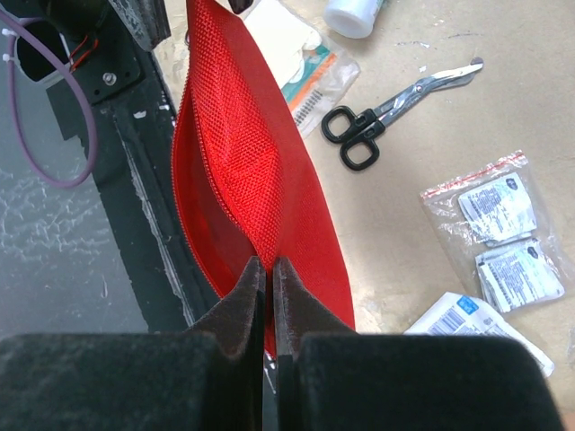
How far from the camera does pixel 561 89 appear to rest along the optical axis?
0.332m

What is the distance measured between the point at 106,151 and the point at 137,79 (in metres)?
0.083

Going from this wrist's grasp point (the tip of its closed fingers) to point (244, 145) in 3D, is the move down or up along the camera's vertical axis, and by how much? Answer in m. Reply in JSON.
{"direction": "up", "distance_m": 0.042}

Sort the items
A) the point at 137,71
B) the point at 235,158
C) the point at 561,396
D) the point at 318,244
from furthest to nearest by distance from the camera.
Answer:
the point at 137,71 → the point at 561,396 → the point at 318,244 → the point at 235,158

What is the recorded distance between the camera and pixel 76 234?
1.369 ft

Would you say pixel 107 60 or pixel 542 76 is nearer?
pixel 542 76

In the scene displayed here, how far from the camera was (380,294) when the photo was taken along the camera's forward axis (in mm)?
356

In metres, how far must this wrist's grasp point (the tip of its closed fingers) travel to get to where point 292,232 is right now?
0.014

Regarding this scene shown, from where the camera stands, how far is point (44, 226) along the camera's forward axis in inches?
16.80

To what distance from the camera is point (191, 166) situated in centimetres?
16.9

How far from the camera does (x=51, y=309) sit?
42.1cm

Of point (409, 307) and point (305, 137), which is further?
point (305, 137)

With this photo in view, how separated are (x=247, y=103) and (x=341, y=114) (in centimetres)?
25.1

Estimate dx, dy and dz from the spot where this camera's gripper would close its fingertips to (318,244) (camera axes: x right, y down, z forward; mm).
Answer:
(21, -4, 29)

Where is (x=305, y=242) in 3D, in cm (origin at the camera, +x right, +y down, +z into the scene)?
(0.7, 1.2, 16.5)

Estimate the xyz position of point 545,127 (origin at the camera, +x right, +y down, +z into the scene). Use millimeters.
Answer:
(216, -73, 333)

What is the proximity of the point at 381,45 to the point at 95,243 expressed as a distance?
352 millimetres

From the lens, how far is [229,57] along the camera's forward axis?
0.430ft

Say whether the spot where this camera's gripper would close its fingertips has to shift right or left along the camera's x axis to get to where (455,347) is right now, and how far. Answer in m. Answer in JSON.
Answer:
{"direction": "right", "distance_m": 0.022}

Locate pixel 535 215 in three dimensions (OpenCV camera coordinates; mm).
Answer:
(207, 0, 331)

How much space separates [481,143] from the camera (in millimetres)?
344

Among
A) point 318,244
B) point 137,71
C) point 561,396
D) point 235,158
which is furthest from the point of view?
point 137,71

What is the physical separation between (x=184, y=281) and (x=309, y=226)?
0.831 feet

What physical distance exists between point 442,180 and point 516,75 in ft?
0.349

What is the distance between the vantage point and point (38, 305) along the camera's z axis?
0.424m

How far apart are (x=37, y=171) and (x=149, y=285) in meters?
0.188
